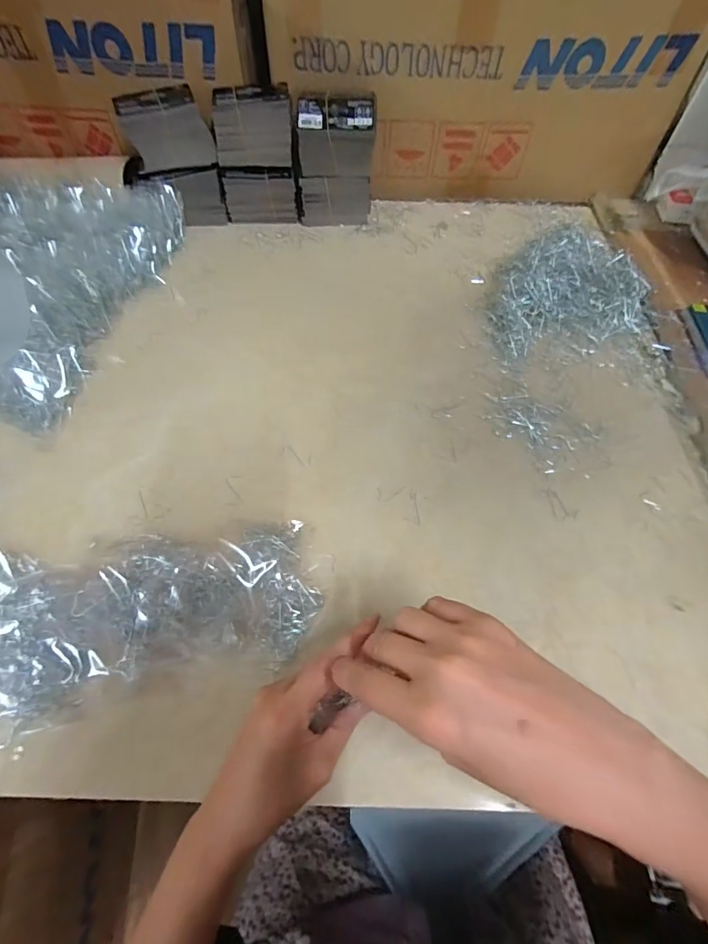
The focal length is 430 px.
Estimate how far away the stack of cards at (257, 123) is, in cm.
58.1
